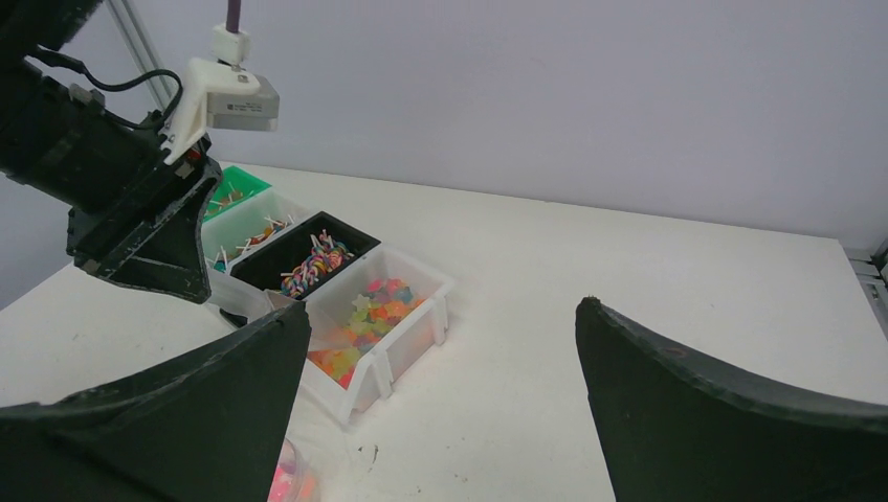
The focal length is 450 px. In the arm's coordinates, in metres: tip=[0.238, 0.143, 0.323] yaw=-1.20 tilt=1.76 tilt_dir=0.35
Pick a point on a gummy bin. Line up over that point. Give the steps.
Gummy bin: at (420, 332)
Where the gripper would land: below the picture
Offset right in the picture ≈ -0.047 m
Offset up in the picture ≈ 0.217 m
Picture right, in the arm's axes = (cos(yaw), sin(yaw)) = (cos(-1.20), sin(-1.20)) = (0.362, -0.932)
Picture up, in the arm's axes = (-sin(yaw), cos(yaw)) = (0.932, 0.362)
Move = offset right * picture right + offset up * picture up = -0.047 * (0.362, -0.932) + 0.217 * (0.932, 0.362) = (0.185, 0.122) m
Goal = tip + move = (0.238, 0.143) + (0.185, 0.122) = (0.423, 0.265) m
Length of the move = sqrt(0.185^2 + 0.122^2) = 0.222 m
Already lined up (within 0.02 m)? 0.222 >= 0.02, so no
